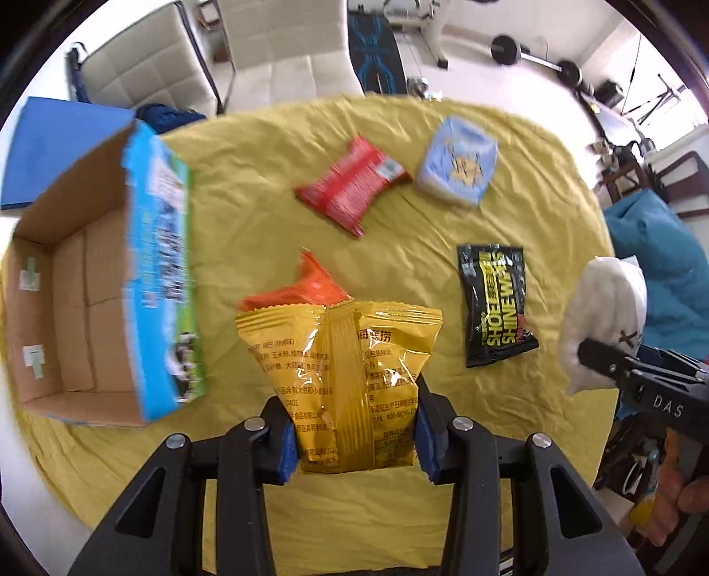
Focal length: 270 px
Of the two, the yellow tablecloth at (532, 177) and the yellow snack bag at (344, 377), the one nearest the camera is the yellow snack bag.
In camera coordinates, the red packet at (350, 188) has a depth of 26.7 centimetres.
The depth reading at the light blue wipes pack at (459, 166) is 27.7 centimetres.
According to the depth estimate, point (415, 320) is 9.7 centimetres from the camera.
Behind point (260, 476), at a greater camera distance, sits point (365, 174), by 20.7 centimetres.
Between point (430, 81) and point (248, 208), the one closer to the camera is point (248, 208).
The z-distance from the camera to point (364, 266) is 28.7 centimetres.
